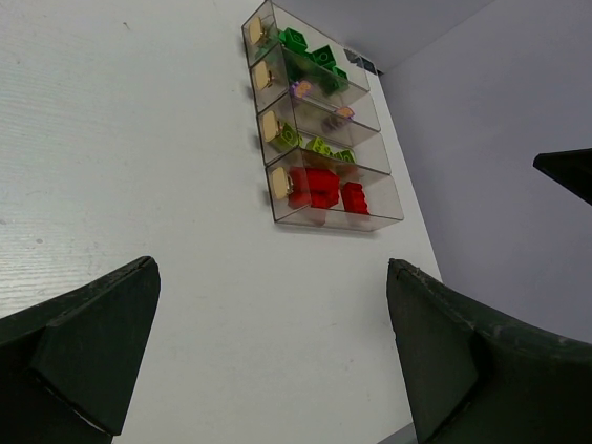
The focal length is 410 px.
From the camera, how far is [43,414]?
0.261 ft

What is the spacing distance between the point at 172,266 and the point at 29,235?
0.128 metres

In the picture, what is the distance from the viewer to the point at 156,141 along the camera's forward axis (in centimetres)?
44.2

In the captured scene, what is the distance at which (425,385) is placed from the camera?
10.8 centimetres

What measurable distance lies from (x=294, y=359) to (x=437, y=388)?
0.397 meters

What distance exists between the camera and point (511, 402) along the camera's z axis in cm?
6.7

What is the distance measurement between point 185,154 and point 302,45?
303mm

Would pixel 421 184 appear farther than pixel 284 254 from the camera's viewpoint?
Yes

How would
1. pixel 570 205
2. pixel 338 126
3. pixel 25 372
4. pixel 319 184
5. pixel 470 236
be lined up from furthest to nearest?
pixel 470 236 > pixel 570 205 > pixel 338 126 > pixel 319 184 > pixel 25 372

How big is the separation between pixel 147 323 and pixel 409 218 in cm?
71.3

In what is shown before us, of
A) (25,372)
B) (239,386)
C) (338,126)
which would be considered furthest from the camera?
(338,126)

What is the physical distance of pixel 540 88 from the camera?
755mm

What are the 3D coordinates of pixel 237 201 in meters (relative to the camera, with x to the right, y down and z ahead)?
(-0.071, -0.025, 0.498)

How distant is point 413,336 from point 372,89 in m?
0.835

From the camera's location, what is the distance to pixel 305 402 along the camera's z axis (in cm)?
46.9

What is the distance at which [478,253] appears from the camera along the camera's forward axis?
0.816 metres

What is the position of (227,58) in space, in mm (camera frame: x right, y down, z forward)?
(-96, -229, 572)

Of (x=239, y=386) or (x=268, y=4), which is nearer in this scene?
(x=239, y=386)

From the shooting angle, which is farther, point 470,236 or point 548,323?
point 470,236

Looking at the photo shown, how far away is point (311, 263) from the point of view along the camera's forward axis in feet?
1.817

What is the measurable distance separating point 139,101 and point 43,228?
0.179 meters

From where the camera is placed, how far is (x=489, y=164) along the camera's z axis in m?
0.808

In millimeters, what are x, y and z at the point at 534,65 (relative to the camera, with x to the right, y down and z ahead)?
(440, -288, 762)
